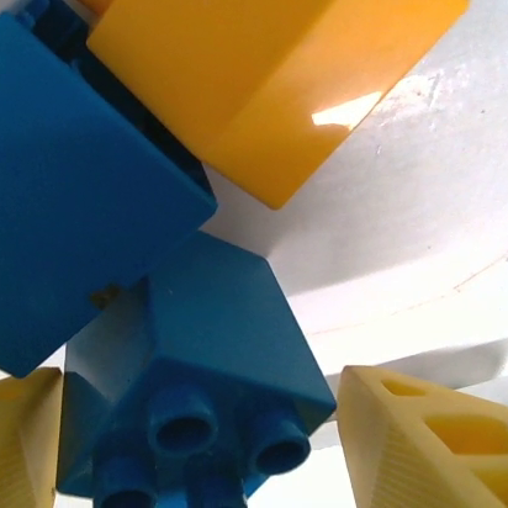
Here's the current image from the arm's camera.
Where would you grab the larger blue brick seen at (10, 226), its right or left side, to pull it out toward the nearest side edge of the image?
Left.
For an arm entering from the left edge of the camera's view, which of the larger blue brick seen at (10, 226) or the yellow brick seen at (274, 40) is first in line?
The larger blue brick.
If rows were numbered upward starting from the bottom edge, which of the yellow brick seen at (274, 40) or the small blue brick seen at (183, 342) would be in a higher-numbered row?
The yellow brick.
